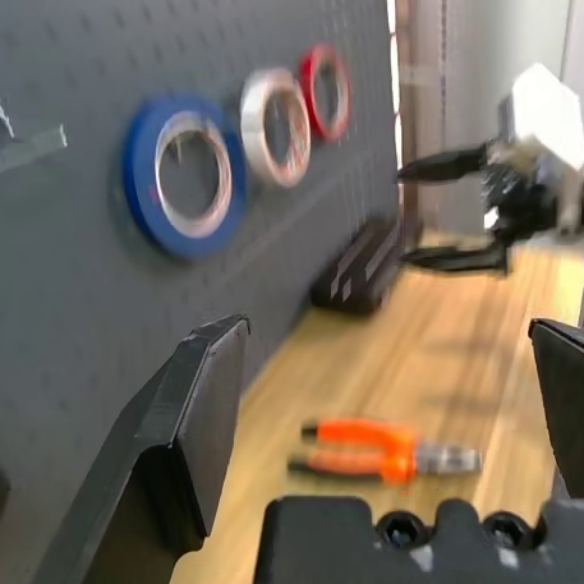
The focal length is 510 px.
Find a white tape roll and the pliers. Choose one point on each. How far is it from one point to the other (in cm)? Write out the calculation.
White tape roll: at (267, 86), depth ≈ 40.8 cm
Pliers: at (400, 456), depth ≈ 39.7 cm
Offset in the image plane ≈ 31.6 cm
Depth offset = 40.8 − 39.7 = 1.1 cm
Total distance = √(offset in the image plane² + depth offset²) = √(31.6² + 1.1²) = 31.6 cm
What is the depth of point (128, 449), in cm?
7.9
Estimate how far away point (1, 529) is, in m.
0.29
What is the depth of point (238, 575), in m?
0.35
